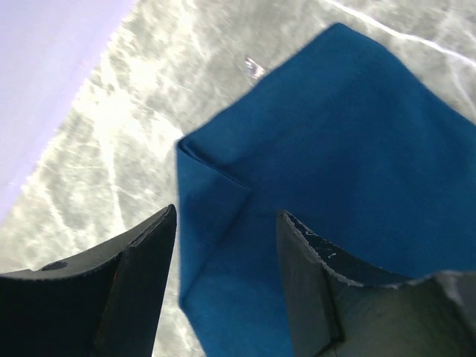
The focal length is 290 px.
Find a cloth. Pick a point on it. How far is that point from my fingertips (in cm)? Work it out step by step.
Where the fingertips would meet: pixel (225, 215), depth ~ 14.9 cm
Cloth: pixel (339, 141), depth ~ 14.6 cm
Forward = object depth - fingertip depth = 14.6 - 14.9 = -0.3 cm
Right of the fingertips ~ 5.7 cm
Down from the fingertips ~ -3.7 cm
Distance = sqrt(forward**2 + right**2 + down**2) = sqrt((-0.3)**2 + 5.7**2 + (-3.7)**2) = 6.8 cm
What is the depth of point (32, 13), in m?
0.15
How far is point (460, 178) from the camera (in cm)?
13.0
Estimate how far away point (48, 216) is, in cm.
21.2
